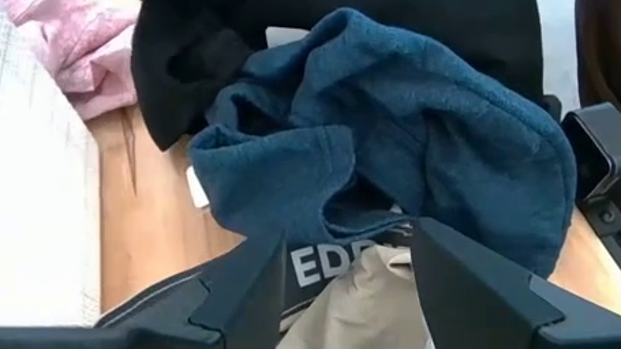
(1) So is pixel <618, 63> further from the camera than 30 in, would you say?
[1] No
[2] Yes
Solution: 1
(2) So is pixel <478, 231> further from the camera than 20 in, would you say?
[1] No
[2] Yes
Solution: 1
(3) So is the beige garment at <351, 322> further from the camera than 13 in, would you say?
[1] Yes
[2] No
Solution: 2
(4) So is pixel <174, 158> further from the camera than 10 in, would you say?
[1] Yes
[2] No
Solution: 1
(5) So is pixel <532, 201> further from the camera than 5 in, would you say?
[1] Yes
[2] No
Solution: 1
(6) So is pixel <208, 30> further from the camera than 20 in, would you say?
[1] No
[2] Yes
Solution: 1
